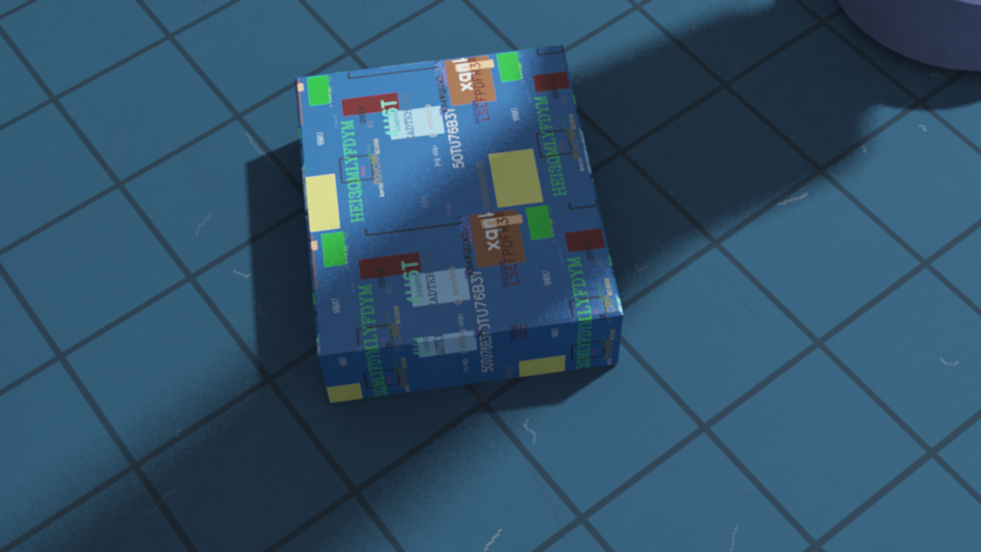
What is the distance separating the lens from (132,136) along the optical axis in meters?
0.408

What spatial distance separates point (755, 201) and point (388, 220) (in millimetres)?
105

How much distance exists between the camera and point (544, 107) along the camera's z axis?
37.6cm

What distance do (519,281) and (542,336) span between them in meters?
0.015

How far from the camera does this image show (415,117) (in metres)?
0.375

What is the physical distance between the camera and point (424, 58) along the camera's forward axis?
0.421m

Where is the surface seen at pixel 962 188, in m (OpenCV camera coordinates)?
(0.132, -0.024, 0.391)

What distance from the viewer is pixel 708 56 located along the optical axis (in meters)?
0.419

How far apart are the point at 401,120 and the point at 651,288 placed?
0.081 metres

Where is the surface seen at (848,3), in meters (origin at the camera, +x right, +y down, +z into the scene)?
(0.107, -0.081, 0.418)

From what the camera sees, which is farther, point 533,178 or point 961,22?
point 961,22

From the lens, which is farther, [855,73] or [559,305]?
[855,73]

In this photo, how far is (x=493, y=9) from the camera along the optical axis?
0.431 m

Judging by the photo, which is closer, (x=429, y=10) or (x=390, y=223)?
(x=390, y=223)

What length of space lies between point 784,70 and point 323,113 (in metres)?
0.139

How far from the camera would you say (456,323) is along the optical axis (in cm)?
34.1

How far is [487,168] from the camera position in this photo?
36.6 centimetres

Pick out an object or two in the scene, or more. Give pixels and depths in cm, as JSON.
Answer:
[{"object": "box", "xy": [453, 225], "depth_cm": 35.6}]
